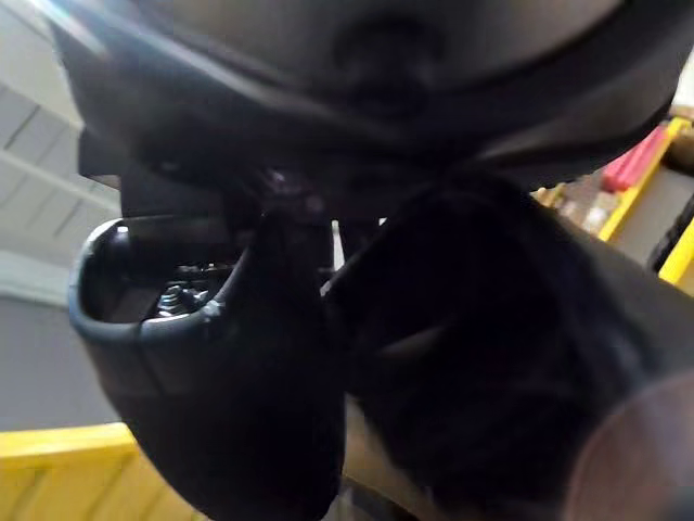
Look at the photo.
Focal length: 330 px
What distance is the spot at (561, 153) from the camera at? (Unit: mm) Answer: 58 mm
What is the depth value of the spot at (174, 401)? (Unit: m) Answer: 0.053 m
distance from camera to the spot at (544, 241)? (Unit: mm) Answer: 60 mm
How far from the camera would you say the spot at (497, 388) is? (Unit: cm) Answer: 6.0 cm
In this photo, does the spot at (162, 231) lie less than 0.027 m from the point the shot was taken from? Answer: no
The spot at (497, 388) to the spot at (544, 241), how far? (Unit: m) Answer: 0.028 m
